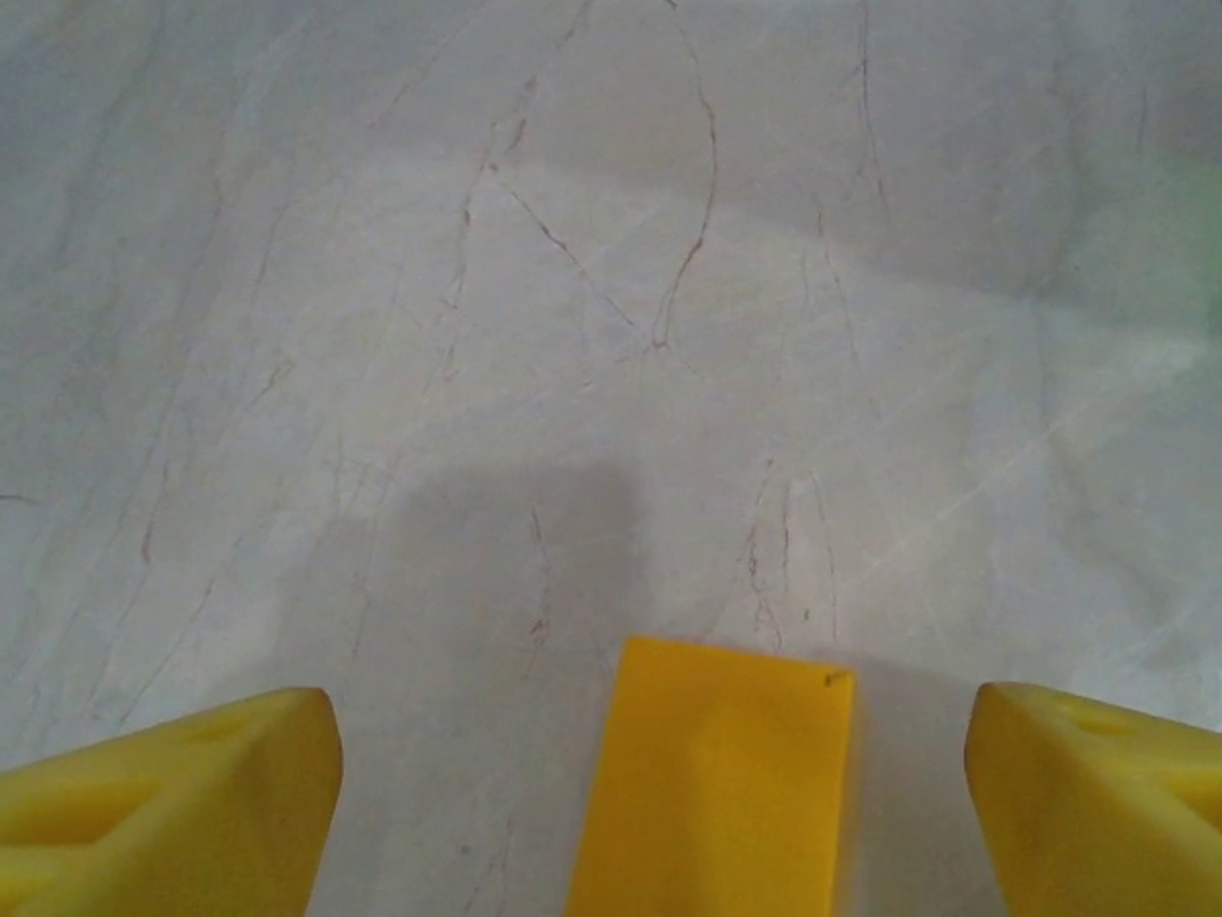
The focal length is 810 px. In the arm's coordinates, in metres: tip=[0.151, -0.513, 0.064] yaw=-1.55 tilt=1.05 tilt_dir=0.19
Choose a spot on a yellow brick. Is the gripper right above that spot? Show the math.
Yellow brick: pixel (725, 793)
Going straight down, the gripper lands at: (676, 752)
Error right in the picture ≈ 0.006 m
Error up in the picture ≈ -0.004 m
Picture right, in the arm's axes = (cos(yaw), sin(yaw)) = (cos(-1.55), sin(-1.55)) = (0.021, -1.000)
Picture up, in the arm's axes = (-sin(yaw), cos(yaw)) = (1.000, 0.021)
Move = error right * picture right + error up * picture up = 0.006 * (0.021, -1.000) + (-0.004) * (1.000, 0.021) = (-0.004, -0.006) m
Target = tip + move = (0.151, -0.513) + (-0.004, -0.006) = (0.147, -0.519) m
Length of the move = sqrt((-0.004)^2 + (-0.006)^2) = 0.007 m
Lined up (within 0.02 m)? 0.007 < 0.02, so yes
